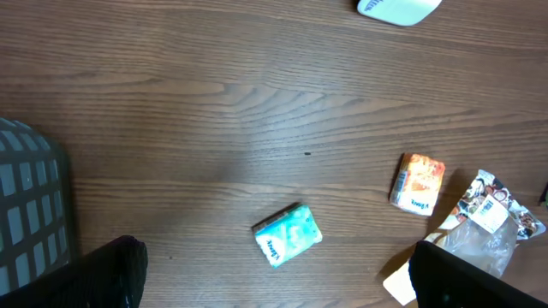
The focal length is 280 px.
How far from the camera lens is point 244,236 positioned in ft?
1.185

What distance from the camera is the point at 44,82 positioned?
0.311m

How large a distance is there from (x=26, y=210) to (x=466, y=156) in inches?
20.66

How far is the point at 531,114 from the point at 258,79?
43.1cm

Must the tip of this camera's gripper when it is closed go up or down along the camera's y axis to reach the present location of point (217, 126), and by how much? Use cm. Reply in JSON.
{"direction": "up", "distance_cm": 7.0}

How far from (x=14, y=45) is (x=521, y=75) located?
0.676 meters

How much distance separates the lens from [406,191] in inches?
14.55

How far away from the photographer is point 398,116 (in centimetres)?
39.0

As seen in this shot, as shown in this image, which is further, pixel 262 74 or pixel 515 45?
pixel 515 45

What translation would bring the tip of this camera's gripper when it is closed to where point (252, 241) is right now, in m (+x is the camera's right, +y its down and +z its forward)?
(-0.030, 0.080, 0.268)

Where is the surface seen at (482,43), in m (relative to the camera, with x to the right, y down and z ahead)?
(0.306, -0.166, 0.408)

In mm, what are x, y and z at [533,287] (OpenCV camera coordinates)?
(420, 216, 451)

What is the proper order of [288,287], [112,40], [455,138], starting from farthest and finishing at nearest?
1. [455,138]
2. [288,287]
3. [112,40]

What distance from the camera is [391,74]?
385mm

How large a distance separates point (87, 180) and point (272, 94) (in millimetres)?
245

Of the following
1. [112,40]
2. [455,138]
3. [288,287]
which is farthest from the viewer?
[455,138]

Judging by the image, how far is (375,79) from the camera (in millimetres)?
381

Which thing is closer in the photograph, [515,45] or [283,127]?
[283,127]

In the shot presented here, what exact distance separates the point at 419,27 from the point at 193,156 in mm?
358

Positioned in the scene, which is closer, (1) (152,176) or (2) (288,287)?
(1) (152,176)

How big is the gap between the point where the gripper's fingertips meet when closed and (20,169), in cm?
23.8

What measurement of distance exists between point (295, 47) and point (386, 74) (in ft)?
0.435

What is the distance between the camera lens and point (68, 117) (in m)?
0.317

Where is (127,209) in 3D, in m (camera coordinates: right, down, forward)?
(-0.180, 0.066, 0.334)

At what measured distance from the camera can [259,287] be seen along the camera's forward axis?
0.369 metres

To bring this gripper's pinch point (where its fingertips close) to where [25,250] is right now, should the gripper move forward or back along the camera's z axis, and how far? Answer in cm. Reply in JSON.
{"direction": "forward", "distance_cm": 11.8}

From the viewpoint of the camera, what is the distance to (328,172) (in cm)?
37.6
